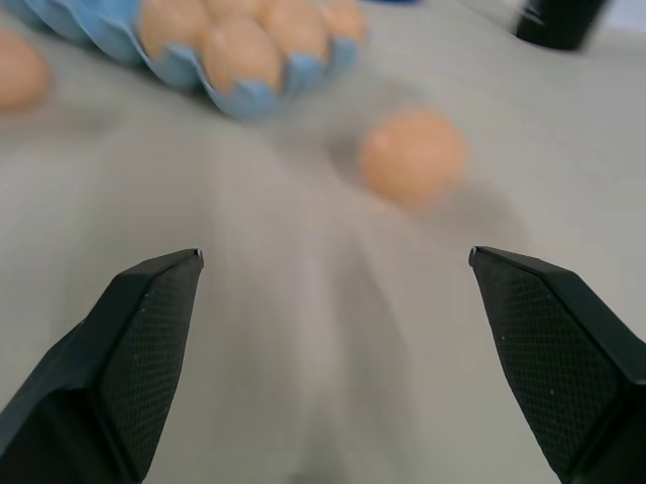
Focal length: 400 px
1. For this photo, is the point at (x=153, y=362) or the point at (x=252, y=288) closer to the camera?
The point at (x=153, y=362) is closest.
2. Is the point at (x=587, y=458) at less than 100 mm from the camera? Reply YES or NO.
YES
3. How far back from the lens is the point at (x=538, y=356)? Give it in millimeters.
It's 73 mm away.
